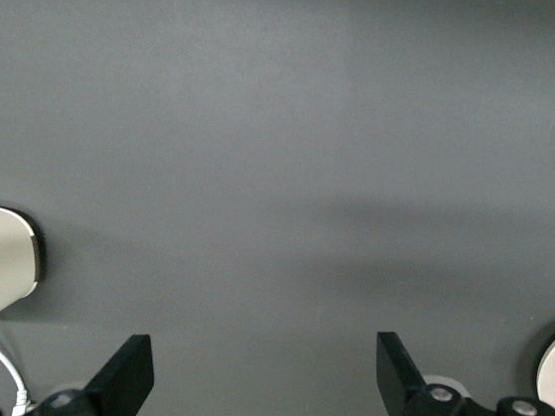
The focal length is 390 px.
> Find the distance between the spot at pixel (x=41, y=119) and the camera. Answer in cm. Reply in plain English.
The depth of the spot at pixel (x=41, y=119) is 51.5 cm.
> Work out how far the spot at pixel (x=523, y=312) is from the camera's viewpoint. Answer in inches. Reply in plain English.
The distance from the camera to the spot at pixel (x=523, y=312) is 20.7 in.
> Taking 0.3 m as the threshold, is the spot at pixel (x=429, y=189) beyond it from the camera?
yes
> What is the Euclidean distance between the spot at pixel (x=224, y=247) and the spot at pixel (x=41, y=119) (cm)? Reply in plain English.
Measured in 3D, the distance from the spot at pixel (x=224, y=247) to the spot at pixel (x=41, y=119) is 29.5 cm.
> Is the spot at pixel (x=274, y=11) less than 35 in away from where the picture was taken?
yes
